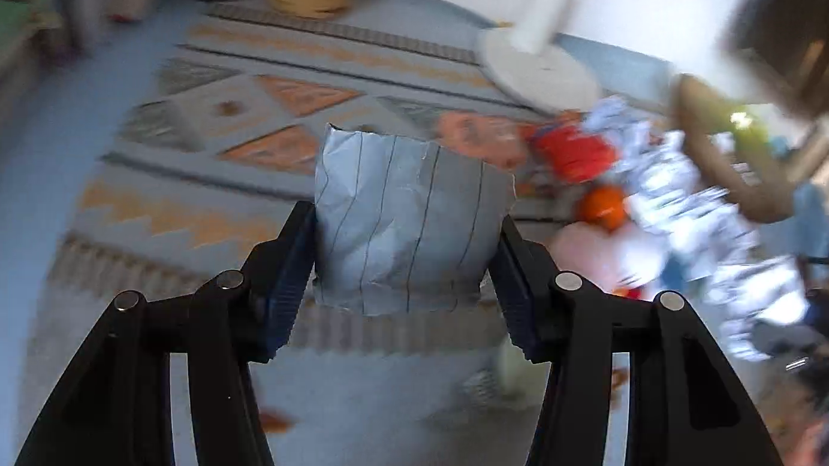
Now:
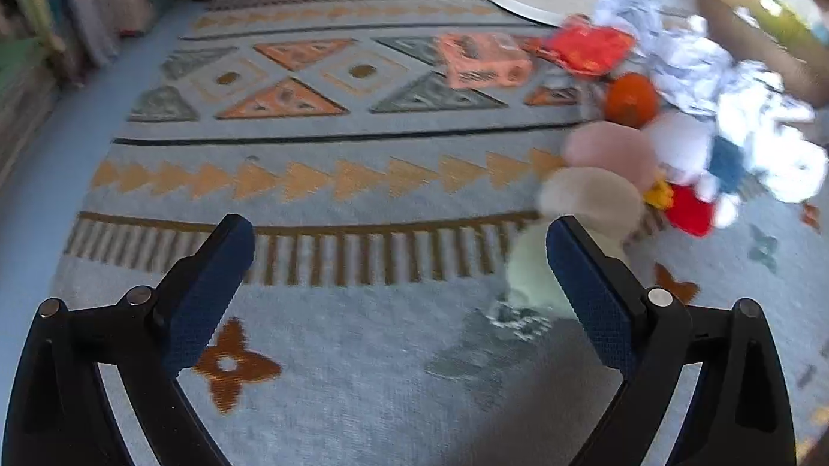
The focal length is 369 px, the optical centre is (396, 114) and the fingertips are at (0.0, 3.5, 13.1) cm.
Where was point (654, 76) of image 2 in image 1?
[629, 192]
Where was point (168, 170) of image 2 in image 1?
[166, 207]
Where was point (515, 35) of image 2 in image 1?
[509, 121]
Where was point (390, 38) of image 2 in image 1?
[394, 99]
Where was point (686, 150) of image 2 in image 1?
[643, 262]
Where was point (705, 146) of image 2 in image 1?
[660, 261]
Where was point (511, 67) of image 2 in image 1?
[504, 157]
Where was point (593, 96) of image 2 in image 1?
[571, 197]
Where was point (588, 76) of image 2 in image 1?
[570, 180]
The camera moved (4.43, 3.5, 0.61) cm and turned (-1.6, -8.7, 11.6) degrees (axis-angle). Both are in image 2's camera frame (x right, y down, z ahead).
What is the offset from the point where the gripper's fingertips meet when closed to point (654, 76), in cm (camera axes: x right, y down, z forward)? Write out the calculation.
In image 1: (629, 192)
Lens distortion: large, but it mostly cancels out here
With the camera's turn undone = (629, 192) rotated by (1.6, 8.7, -11.6) degrees = (727, 130)
Shift in x = 727 − 654 = 73 px
Pixels from centre = 727 − 396 = 331 px
Depth = (focal length × move right − pixels from centre × move ahead) / shift = (369 × 4.43 − 331 × 0.61) / 73 = (1634.67 − 201.91) / 73 = 1432.76 / 73 = 19.6 cm
Right of the camera ≈ 16.7 cm
Down from the camera ≈ -2.4 cm
From the fingertips = (right, down, depth) − fingertips = (16.7, -2.4, 19.6) − (0.0, 3.5, 13.1) = (16.7, -5.9, 6.5) cm
Between the fingers? no
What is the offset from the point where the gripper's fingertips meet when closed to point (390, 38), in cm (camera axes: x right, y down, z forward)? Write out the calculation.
In image 1: (394, 99)
Lens distortion: small
With the camera's turn undone = (394, 99) rotated by (1.6, 8.7, -11.6) degrees = (446, 84)
Shift in x = 446 − 390 = 56 px
Pixels from centre = 446 − 396 = 50 px
Depth = (focal length × move right − pixels from centre × move ahead) / shift = (369 × 4.43 − 50 × 0.61) / 56 = (1634.67 − 30.5) / 56 = 1604.17 / 56 = 28.6 cm
Right of the camera = (x − centre x) × depth / focal length = (390 − 396) × 28.6 / 369 = -0.5 cm
Down from the camera = (y − centre y) × depth / focal length = (38 − 114) × 28.6 / 369 = -5.9 cm
From the fingertips = (right, down, depth) − fingertips = (-0.5, -5.9, 28.6) − (0.0, 3.5, 13.1) = (-0.5, -9.4, 15.5) cm
Between the fingers? no
